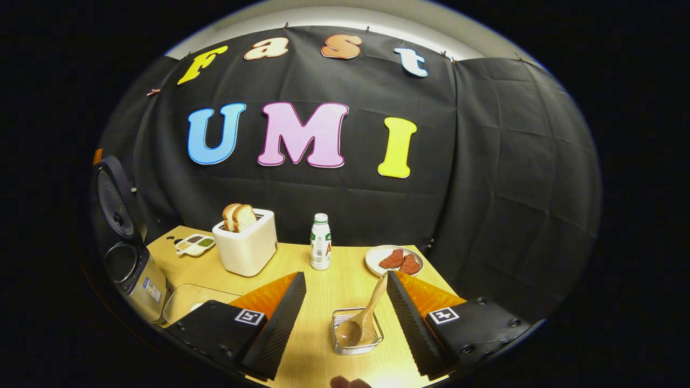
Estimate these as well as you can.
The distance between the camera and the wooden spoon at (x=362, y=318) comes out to eight inches.
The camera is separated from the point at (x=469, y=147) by twenty-nine inches.
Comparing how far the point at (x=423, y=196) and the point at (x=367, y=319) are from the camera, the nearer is the point at (x=367, y=319).
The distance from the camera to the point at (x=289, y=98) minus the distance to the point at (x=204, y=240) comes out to four inches.
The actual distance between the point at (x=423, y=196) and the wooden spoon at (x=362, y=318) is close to twenty-nine inches.
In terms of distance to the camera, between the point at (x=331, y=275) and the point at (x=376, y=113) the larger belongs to the point at (x=376, y=113).
